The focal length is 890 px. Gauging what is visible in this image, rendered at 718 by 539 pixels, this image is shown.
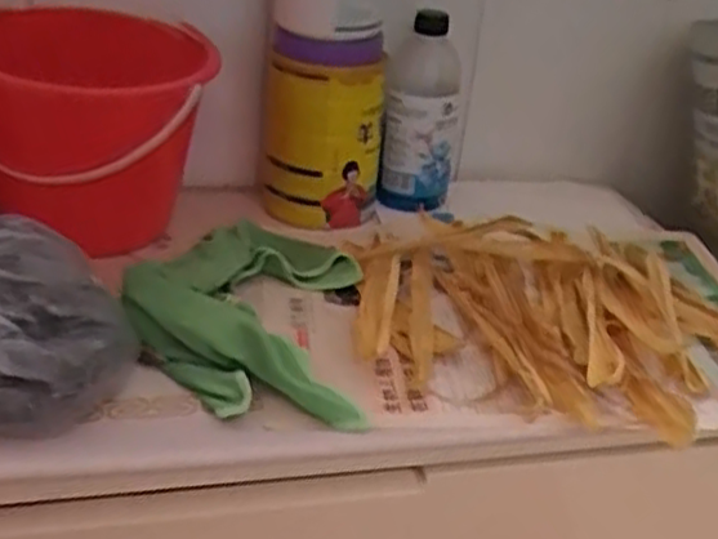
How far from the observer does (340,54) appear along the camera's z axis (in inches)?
28.39

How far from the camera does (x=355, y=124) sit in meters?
0.735

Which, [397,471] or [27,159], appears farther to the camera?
[27,159]

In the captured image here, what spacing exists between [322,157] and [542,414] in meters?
0.300

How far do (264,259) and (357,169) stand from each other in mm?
136

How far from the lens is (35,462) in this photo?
0.481 metres

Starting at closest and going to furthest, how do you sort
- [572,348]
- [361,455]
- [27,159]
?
[361,455] < [572,348] < [27,159]

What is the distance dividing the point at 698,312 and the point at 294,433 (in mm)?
328

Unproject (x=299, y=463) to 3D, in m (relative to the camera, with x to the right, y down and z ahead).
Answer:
(-0.035, 0.113, 0.518)

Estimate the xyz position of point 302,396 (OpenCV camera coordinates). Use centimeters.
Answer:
(-3.4, 7.5, 52.5)

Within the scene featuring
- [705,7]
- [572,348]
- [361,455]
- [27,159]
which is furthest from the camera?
[705,7]

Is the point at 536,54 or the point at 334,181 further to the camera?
the point at 536,54

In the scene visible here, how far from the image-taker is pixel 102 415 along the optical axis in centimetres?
51.3

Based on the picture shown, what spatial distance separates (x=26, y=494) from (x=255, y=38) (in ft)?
1.746

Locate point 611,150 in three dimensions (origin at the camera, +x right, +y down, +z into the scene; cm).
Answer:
(27.5, -13.0, 96.8)

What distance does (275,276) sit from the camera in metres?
0.678

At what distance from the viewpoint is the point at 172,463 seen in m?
0.488

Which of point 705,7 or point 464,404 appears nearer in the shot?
point 464,404

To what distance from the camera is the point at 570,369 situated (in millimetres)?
586

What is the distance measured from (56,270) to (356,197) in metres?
0.342

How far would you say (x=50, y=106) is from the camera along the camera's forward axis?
61.8 cm

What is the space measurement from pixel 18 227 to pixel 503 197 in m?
0.467

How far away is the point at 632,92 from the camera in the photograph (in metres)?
0.938
